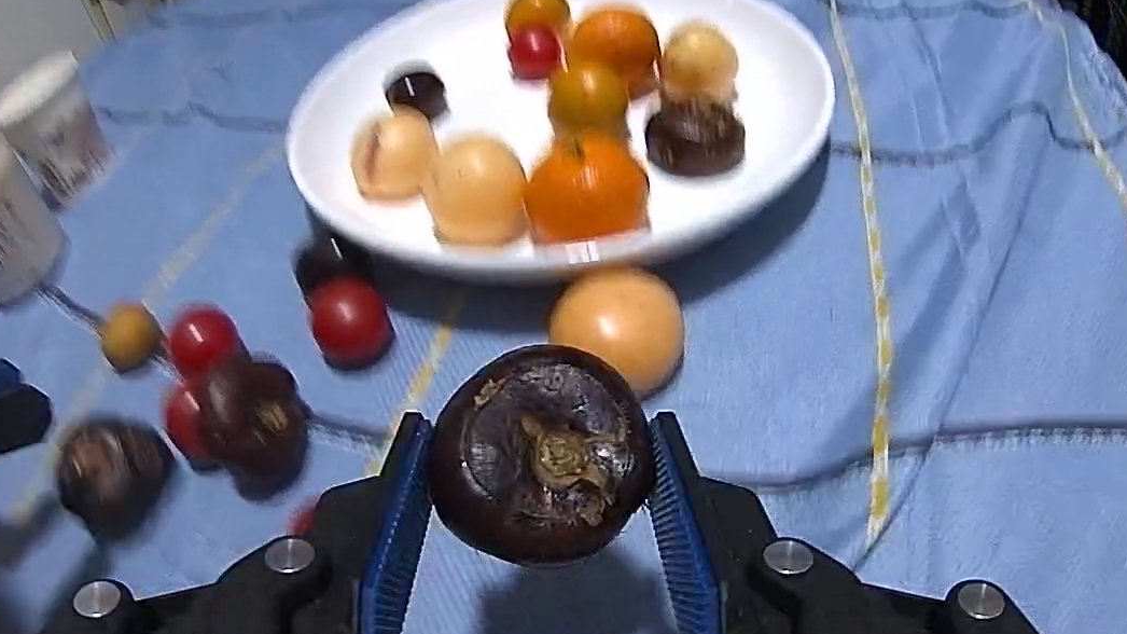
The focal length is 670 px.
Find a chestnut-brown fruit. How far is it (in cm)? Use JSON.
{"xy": [540, 451], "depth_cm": 10.7}
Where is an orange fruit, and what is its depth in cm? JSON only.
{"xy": [588, 188], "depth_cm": 22.6}
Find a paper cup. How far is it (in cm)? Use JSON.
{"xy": [43, 114], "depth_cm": 32.2}
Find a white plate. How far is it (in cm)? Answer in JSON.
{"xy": [785, 85], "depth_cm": 29.5}
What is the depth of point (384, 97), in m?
0.354
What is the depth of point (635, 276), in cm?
21.6
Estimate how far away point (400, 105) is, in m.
0.323
